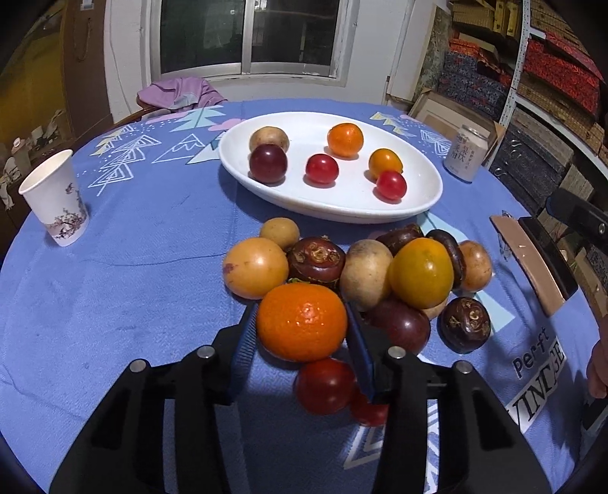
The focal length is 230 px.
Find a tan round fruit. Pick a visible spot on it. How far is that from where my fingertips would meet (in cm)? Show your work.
Where the fingertips would meet: pixel (299, 311), depth ≈ 13.1 cm
Tan round fruit: pixel (281, 230), depth ≈ 15.8 cm
Forward = object depth − fingertip depth = 15.8 − 13.1 = 2.7 cm
Right of the fingertips ≈ -1.2 cm
Down from the fingertips ≈ -4.8 cm
Straight-line distance = √(forward² + right² + down²) = √(2.7² + (-1.2)² + (-4.8)²) = 5.6 cm
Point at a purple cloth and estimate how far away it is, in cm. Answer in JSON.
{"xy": [182, 93], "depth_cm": 72.9}
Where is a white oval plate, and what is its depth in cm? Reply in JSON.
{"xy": [427, 187], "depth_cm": 22.7}
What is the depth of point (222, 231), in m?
0.18
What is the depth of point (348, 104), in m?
0.51
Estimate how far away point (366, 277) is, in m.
0.13
